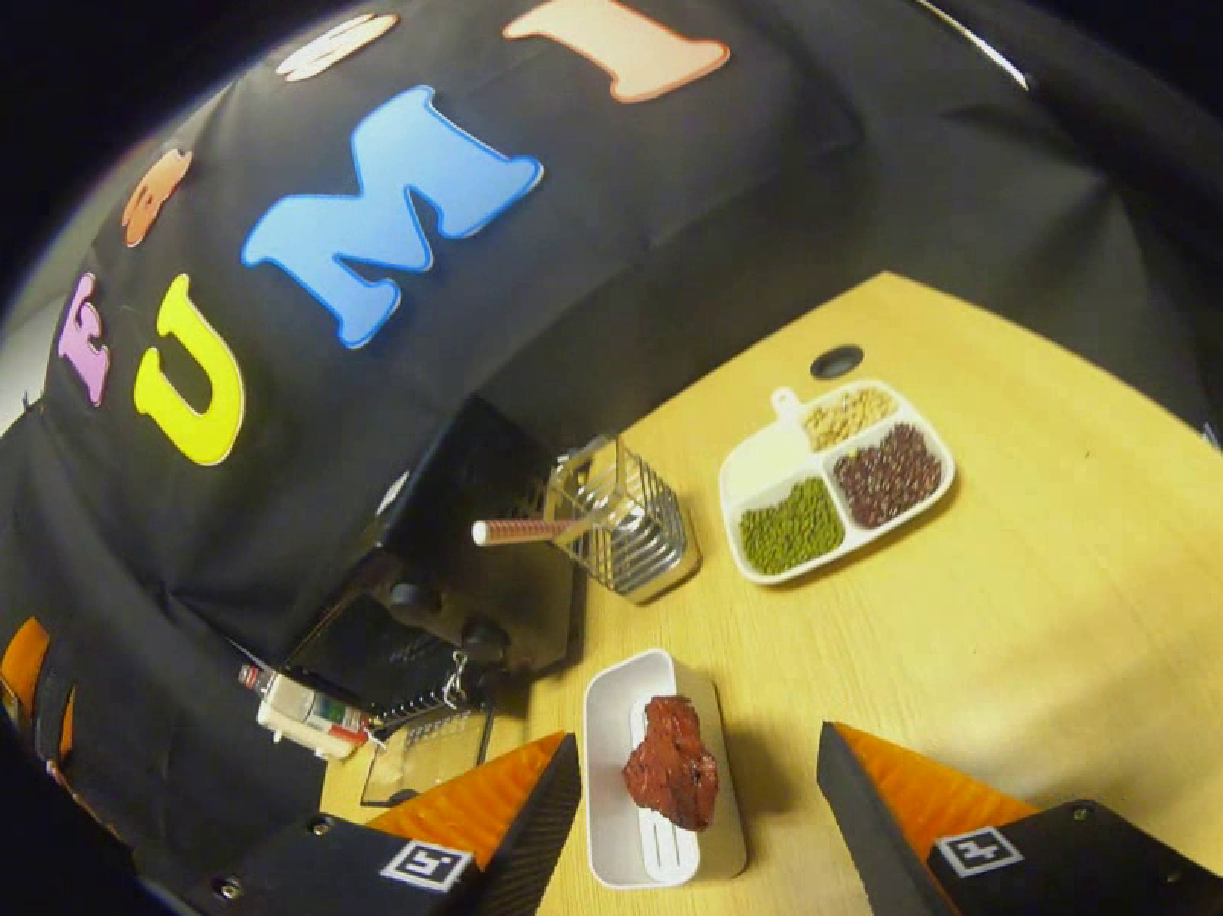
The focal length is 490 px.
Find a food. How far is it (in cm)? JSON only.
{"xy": [787, 532], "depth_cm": 31.8}
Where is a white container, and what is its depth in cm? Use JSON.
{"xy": [645, 852], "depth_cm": 22.0}
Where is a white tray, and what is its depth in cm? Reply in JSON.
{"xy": [775, 461], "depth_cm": 37.1}
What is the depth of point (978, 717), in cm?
18.3
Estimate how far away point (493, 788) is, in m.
0.104
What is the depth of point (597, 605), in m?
0.410
